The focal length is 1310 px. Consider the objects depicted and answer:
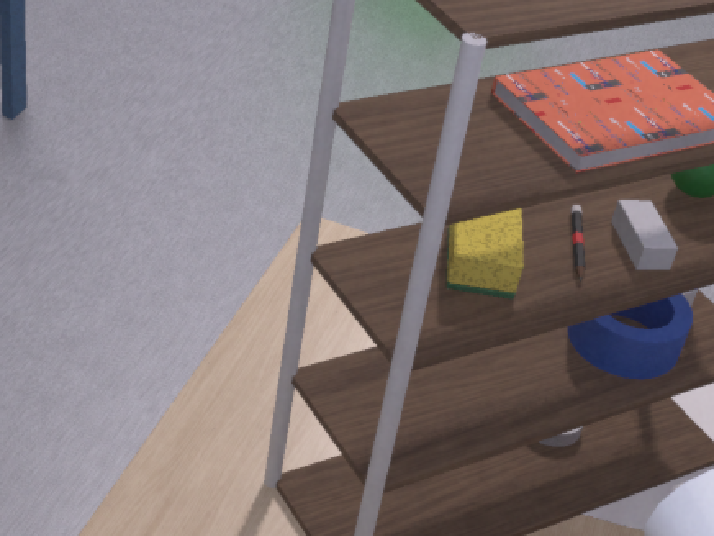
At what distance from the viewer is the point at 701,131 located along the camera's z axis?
1051 mm

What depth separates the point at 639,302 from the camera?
1.130m

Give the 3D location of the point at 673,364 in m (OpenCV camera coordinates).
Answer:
(0.311, 0.095, 1.280)

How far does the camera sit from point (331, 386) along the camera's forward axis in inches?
47.01

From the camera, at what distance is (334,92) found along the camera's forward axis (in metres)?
1.013

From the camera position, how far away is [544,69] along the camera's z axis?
1.090 metres

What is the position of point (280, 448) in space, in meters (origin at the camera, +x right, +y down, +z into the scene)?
(-0.073, 0.173, 1.255)

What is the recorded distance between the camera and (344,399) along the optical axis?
3.881 ft

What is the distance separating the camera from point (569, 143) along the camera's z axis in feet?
3.291

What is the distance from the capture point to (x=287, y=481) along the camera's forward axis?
1.287 metres

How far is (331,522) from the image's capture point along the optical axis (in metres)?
1.254
